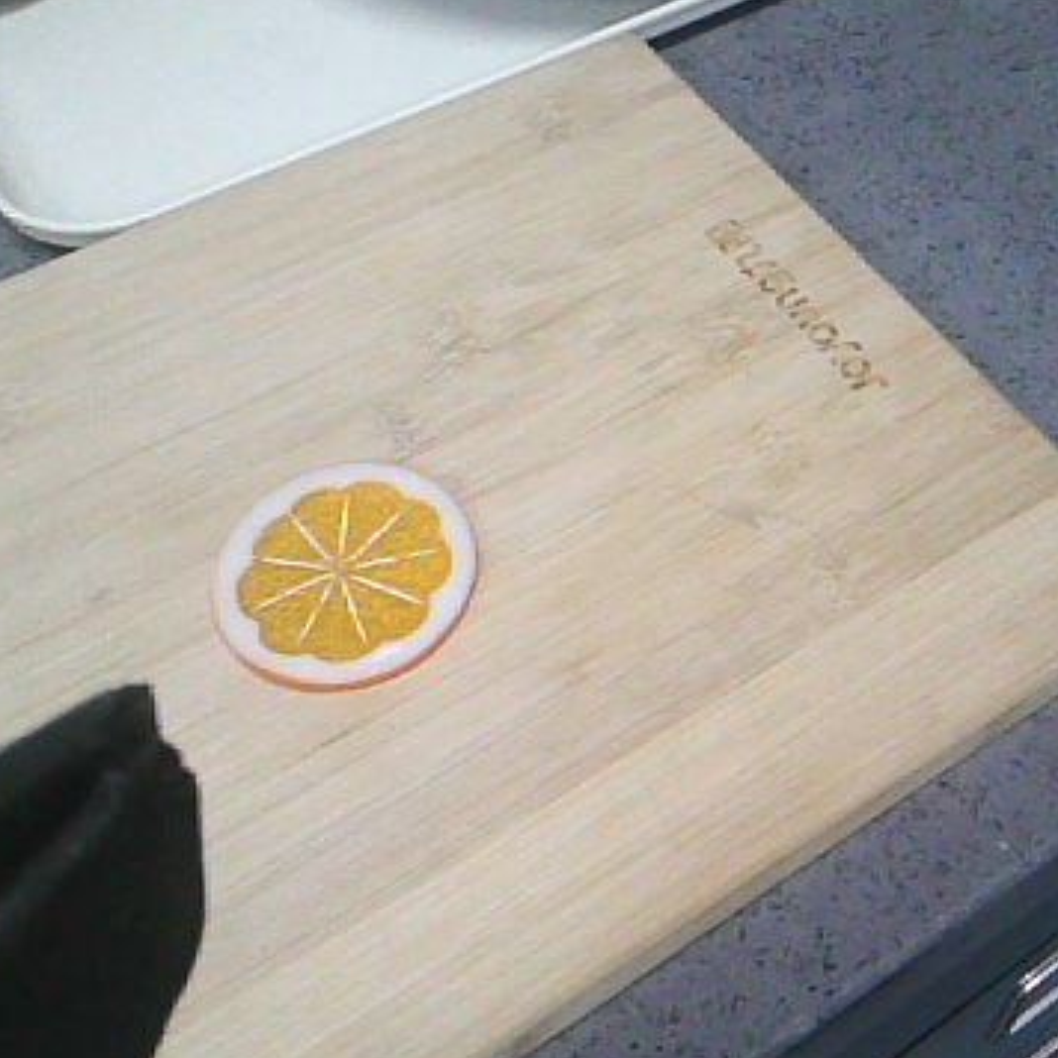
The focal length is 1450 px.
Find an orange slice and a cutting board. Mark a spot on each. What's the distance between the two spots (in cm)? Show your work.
Orange slice: pixel (349, 569), depth ≈ 32.5 cm
Cutting board: pixel (792, 560), depth ≈ 33.3 cm
Offset across the image ≈ 9.9 cm
Depth offset = 33.3 − 32.5 = 0.8 cm
Total distance = √(offset across the image² + depth offset²) = √(9.9² + 0.8²) = 9.9 cm
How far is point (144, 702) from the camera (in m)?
0.095
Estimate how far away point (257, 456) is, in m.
0.348
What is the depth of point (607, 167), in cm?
40.7
